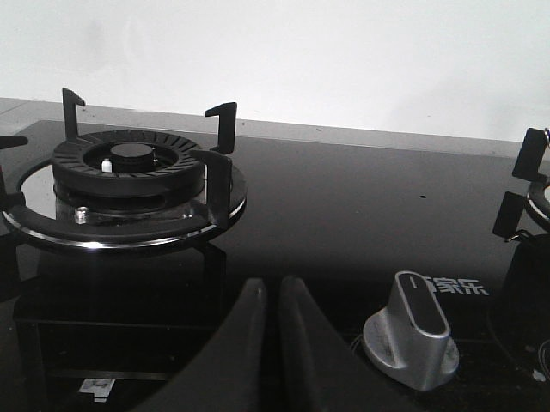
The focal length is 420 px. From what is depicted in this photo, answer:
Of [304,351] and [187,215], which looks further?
[187,215]

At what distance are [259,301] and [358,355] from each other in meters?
0.119

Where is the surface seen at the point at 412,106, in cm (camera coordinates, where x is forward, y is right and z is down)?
(59.0, 19.0, -11.5)

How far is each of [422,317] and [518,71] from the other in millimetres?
523

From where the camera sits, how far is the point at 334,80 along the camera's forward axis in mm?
571

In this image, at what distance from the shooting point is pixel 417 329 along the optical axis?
0.565 feet

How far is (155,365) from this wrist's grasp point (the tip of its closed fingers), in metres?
0.094

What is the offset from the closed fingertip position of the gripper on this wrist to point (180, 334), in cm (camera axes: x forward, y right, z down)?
(8.4, -4.5, 3.5)

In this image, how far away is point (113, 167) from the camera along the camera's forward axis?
30.8cm

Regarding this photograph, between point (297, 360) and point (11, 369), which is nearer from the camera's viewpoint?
point (297, 360)

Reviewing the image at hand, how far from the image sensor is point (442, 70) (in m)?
0.572

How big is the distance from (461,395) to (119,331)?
15.4cm

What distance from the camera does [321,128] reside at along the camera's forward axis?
1.909 ft

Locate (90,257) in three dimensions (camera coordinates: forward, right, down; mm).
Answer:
(251, -109, 40)

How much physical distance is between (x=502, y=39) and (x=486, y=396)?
20.24 inches

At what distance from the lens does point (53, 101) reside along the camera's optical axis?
22.25 inches

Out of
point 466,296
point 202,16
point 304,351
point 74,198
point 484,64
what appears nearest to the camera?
point 304,351

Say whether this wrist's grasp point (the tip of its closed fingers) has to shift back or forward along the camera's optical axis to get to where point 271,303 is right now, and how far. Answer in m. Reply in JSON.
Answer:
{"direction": "forward", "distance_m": 0.110}

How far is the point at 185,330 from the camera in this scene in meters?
0.203

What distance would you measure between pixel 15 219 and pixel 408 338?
23.9 cm

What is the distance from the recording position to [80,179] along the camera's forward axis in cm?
27.9

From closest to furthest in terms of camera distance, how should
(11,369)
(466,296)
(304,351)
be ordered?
(304,351), (11,369), (466,296)

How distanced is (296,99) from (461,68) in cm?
22.3

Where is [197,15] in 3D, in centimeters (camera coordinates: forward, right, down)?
(52.9, -9.7, -21.6)

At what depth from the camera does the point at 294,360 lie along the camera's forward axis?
0.083 m

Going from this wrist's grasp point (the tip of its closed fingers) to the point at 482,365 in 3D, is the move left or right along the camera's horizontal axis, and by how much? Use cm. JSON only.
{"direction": "right", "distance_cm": 9.7}

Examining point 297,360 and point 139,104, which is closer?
point 297,360
